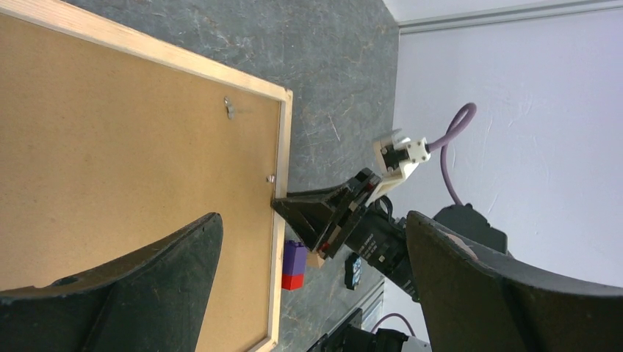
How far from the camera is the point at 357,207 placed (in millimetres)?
305

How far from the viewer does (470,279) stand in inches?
3.35

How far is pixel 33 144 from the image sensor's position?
0.621 feet

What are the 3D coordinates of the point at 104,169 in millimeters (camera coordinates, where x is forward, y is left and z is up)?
(225, 151, 6)

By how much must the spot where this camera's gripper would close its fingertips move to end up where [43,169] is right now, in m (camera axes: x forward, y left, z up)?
(0.045, 0.167, 0.024)

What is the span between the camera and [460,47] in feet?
2.75

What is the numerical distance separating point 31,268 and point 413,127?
33.77 inches

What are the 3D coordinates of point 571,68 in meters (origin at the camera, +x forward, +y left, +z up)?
(0.725, -0.588, 0.251)

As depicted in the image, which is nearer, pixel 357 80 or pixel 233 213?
pixel 233 213

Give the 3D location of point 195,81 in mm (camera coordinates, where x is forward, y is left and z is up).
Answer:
(286, 109, 86)

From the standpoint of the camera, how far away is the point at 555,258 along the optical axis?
747mm

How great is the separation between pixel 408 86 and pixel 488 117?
22.7 cm

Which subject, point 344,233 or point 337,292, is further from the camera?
point 337,292

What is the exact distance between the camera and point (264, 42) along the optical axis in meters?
0.38

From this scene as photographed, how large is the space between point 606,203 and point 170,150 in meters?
0.89

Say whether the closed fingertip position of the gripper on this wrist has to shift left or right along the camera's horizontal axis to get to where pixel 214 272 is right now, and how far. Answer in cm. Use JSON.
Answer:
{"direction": "left", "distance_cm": 4.2}

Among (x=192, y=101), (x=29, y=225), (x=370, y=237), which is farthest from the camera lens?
(x=370, y=237)

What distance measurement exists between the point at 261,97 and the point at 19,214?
0.793 ft

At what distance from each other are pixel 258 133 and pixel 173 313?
288mm

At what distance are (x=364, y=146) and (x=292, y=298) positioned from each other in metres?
0.36

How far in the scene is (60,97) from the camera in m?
0.20

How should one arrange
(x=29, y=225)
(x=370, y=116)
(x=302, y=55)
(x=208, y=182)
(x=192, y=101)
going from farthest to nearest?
(x=370, y=116) → (x=302, y=55) → (x=208, y=182) → (x=192, y=101) → (x=29, y=225)

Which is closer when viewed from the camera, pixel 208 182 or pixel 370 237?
pixel 208 182

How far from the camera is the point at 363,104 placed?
671 mm

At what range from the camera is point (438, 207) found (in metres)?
0.87

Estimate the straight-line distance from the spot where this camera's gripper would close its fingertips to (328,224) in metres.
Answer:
0.20

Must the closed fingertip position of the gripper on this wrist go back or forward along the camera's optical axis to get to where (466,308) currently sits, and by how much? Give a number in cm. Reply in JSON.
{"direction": "back", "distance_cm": 6.2}
